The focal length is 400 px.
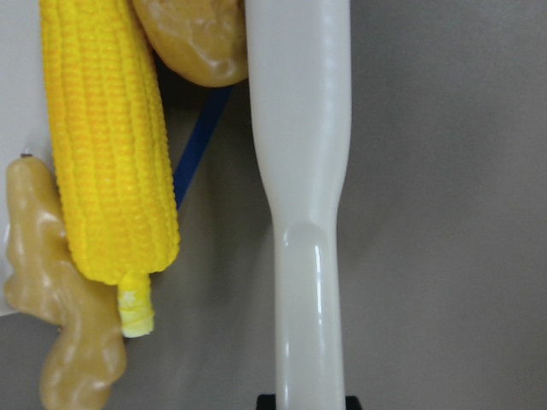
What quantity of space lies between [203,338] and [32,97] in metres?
0.159

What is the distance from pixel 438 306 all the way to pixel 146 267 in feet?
0.491

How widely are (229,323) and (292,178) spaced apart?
0.381 ft

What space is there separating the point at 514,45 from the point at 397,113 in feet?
0.215

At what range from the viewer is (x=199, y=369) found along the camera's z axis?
0.717 ft

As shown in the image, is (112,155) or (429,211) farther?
(429,211)

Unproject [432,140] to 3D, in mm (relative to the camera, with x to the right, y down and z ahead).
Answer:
(80, -32, 200)

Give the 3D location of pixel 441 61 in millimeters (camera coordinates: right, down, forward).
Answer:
(83, -71, 197)

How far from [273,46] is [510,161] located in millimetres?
141

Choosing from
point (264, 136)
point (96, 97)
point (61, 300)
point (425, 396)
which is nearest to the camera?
point (264, 136)

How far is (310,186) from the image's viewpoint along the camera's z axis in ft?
0.424

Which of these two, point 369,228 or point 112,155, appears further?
point 369,228

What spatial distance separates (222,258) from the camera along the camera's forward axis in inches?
8.32

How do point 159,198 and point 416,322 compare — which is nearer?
point 159,198

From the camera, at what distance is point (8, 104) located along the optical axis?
211mm

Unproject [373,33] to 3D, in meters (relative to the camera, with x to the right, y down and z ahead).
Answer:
(0.049, -0.085, 0.198)

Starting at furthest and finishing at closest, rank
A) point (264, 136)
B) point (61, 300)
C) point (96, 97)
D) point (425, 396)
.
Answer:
point (425, 396) → point (61, 300) → point (96, 97) → point (264, 136)

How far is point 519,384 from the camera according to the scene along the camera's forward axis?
21.1 cm

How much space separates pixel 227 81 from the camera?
16.6 centimetres

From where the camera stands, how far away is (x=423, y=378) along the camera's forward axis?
213 millimetres

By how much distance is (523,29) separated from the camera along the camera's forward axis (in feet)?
0.636

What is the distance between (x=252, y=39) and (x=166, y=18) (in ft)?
0.140

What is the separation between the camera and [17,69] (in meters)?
0.208
